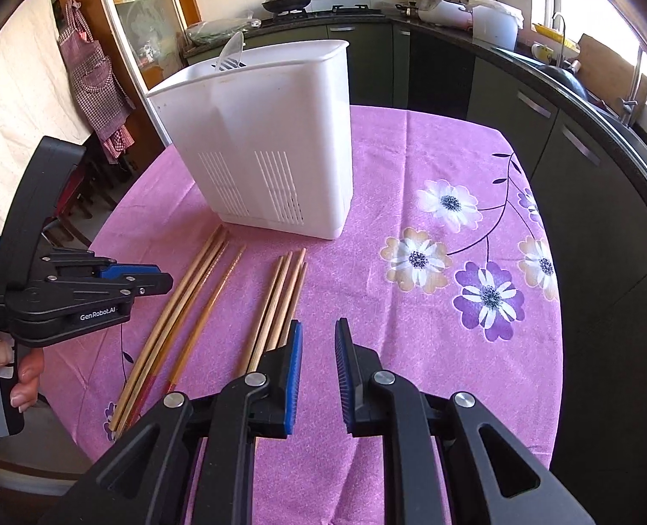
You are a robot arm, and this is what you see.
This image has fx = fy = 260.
the point at (374, 324) depth (from camera)	189 mm
the point at (351, 361)–the point at (307, 82) distance	128 mm
distance camera to the point at (119, 186)	1712 mm
which nearer the point at (351, 361) vs the point at (494, 102)	the point at (351, 361)
depth order the point at (340, 56) vs the point at (447, 426) - farther	the point at (340, 56)
